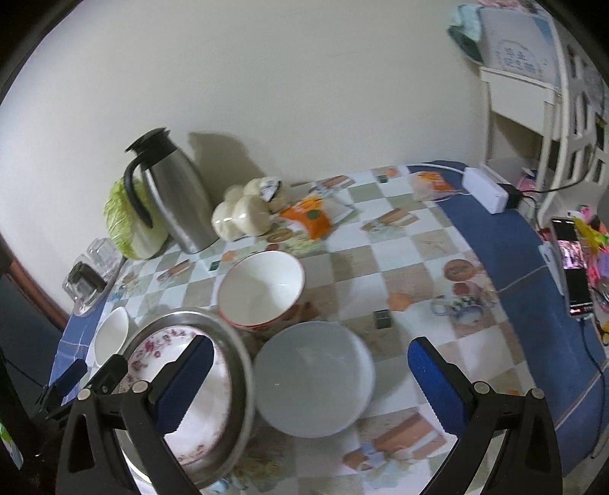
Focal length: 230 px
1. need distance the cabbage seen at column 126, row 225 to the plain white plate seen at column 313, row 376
19.5 in.
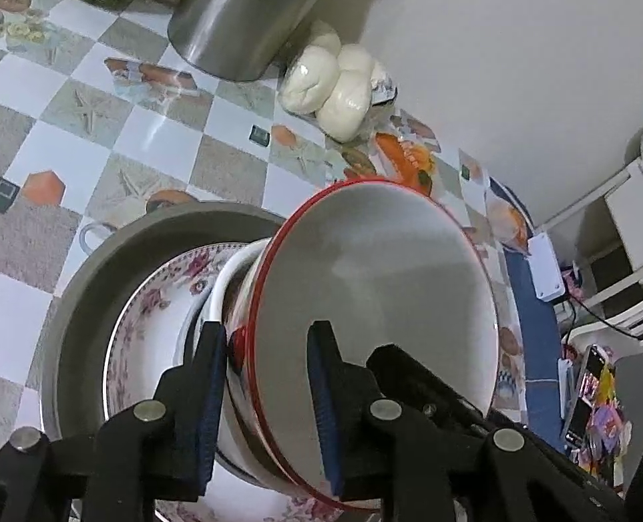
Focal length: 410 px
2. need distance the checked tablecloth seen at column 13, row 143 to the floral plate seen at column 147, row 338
7.1 in.
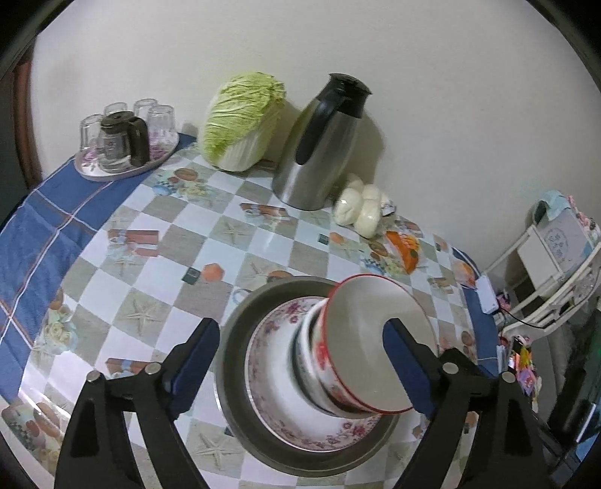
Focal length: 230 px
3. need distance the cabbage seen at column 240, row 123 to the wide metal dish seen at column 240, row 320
12.8 in.
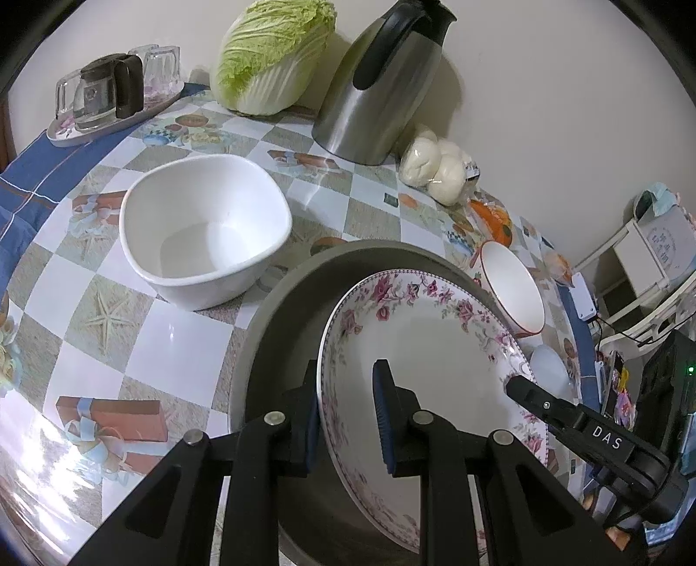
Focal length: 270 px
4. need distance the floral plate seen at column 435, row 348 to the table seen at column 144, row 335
8.1 in.
